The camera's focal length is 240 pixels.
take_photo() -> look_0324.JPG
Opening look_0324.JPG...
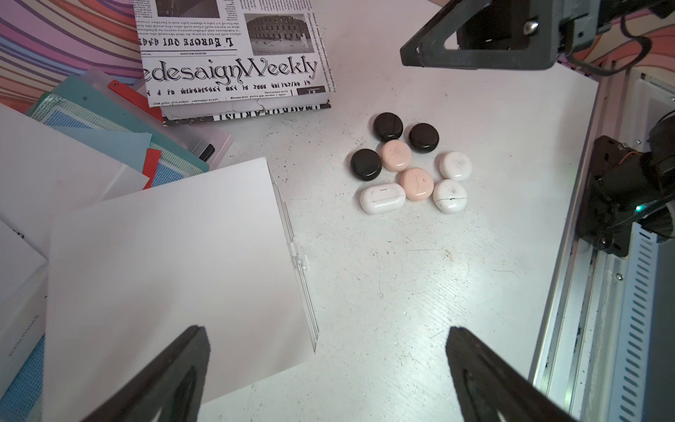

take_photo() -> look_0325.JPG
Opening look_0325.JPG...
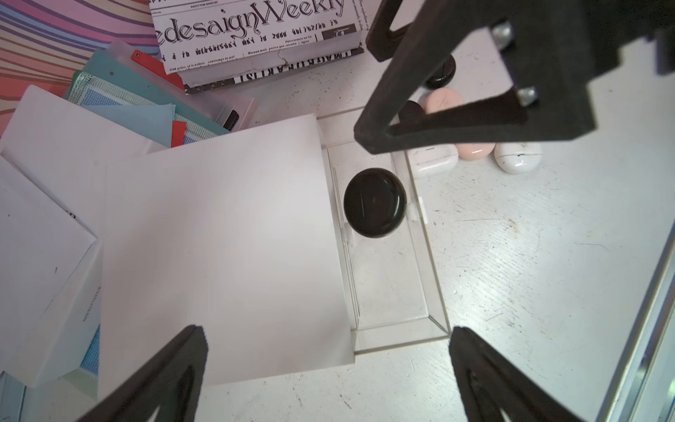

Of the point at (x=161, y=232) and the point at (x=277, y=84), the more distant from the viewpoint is the point at (x=277, y=84).
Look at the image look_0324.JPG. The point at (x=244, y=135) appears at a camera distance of 379 millimeters.
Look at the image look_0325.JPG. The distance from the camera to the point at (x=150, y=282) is 161 millimeters.
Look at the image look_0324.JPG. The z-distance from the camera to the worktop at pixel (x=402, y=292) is 318 millimeters.
